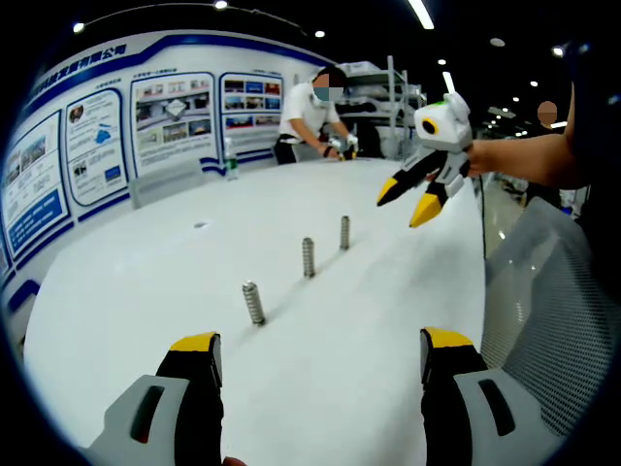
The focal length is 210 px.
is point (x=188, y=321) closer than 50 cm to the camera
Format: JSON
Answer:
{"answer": true}
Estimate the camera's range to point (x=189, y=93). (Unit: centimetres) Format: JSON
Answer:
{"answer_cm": 139.2}
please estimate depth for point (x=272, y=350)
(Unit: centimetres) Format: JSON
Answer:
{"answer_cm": 18.2}
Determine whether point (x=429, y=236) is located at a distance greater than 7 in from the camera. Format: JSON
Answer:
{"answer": true}
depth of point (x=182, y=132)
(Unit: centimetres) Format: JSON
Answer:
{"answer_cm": 153.7}
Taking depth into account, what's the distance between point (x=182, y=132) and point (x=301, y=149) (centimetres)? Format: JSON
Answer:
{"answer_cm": 127.5}
